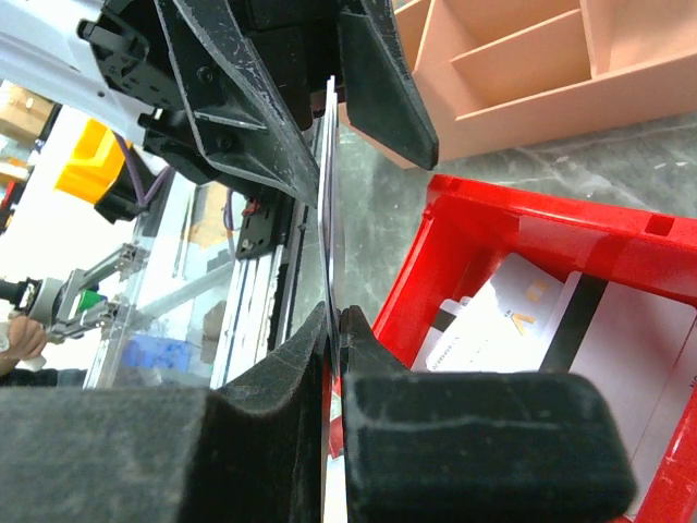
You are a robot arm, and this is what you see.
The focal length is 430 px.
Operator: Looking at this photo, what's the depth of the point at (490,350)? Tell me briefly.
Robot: In camera coordinates, the point at (490,350) has a depth of 0.233 meters.
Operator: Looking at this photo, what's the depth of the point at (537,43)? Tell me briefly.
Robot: In camera coordinates, the point at (537,43) has a depth of 0.236 meters.
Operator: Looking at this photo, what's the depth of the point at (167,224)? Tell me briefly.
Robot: In camera coordinates, the point at (167,224) has a depth of 0.771 meters.
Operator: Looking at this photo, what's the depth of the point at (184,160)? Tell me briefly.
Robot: In camera coordinates, the point at (184,160) has a depth of 0.419 meters.
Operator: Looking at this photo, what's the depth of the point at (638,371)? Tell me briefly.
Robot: In camera coordinates, the point at (638,371) has a depth of 0.183 meters.
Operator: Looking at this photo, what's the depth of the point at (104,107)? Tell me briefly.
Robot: In camera coordinates, the point at (104,107) has a depth of 0.376 meters.
